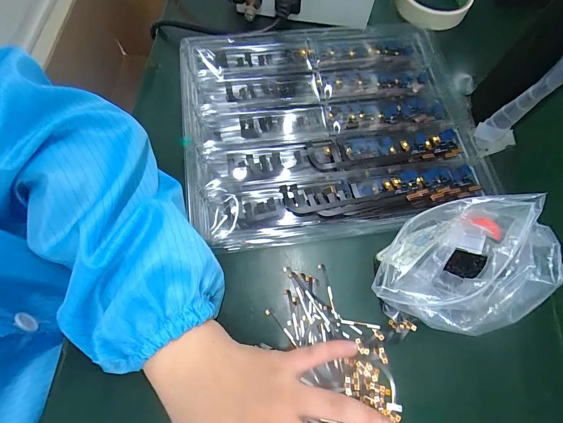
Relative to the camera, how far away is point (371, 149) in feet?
0.950

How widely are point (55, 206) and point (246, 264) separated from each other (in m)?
0.143

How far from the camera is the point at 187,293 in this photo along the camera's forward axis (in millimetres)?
196

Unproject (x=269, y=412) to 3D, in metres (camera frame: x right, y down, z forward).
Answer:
(-0.007, 0.124, 0.188)

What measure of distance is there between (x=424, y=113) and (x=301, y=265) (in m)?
0.199

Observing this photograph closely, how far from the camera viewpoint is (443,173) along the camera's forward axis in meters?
0.276

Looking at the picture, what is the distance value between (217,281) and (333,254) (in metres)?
0.101

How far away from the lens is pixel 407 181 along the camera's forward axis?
271mm

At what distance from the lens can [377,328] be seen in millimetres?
243

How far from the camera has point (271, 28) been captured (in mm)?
315

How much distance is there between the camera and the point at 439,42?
0.386 metres

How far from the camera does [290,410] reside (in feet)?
0.628

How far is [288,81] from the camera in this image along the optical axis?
31.7 centimetres

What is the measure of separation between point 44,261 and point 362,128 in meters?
0.294

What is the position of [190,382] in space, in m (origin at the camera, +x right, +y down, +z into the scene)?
(-0.055, 0.104, 0.185)

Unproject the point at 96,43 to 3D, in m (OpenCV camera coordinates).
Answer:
(-0.511, -0.461, 0.836)

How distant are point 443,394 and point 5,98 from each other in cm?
37.4

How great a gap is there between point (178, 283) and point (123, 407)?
0.372ft

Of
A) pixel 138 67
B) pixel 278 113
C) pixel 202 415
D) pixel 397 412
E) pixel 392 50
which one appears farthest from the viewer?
pixel 138 67

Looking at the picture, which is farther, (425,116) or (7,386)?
(425,116)

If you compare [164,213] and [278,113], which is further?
[278,113]

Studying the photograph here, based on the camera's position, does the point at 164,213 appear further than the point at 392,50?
No

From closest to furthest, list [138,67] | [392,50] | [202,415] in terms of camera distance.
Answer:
[202,415] → [392,50] → [138,67]
